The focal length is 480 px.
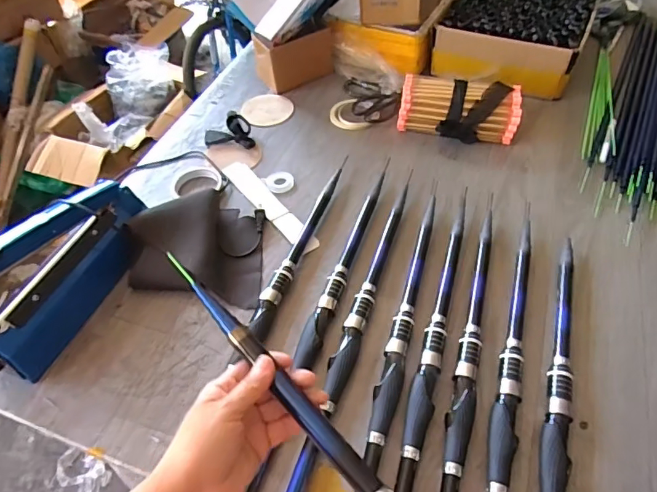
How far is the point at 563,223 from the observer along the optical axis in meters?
0.752

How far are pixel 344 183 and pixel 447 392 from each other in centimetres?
39.9

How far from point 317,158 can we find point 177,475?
660 mm

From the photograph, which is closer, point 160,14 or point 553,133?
point 553,133

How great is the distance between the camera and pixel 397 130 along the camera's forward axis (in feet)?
3.045

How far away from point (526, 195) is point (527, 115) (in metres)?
0.209

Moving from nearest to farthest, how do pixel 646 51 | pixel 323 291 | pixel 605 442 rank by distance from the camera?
pixel 605 442 → pixel 323 291 → pixel 646 51

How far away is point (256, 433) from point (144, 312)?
1.239 ft

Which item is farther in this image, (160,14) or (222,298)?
(160,14)

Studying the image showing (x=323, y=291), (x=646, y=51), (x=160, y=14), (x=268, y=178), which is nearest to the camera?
(x=323, y=291)

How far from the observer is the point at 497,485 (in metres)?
0.503

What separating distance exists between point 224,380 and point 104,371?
0.342 metres

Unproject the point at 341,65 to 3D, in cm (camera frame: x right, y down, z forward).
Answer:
(2.9, -39.1, 104.0)

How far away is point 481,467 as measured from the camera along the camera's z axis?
52.9 centimetres

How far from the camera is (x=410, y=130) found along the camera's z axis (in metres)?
0.911

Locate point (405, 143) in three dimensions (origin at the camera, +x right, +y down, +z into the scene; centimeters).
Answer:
(14.3, -19.0, 89.4)

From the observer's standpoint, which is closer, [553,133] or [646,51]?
[553,133]

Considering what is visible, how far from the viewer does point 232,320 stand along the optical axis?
411 millimetres

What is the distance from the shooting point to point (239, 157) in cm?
89.8

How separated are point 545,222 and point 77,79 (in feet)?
7.392

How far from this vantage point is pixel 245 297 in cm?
69.4

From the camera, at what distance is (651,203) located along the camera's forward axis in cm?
75.4

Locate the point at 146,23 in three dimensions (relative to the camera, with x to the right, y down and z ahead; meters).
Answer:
(-0.863, -1.056, 2.284)
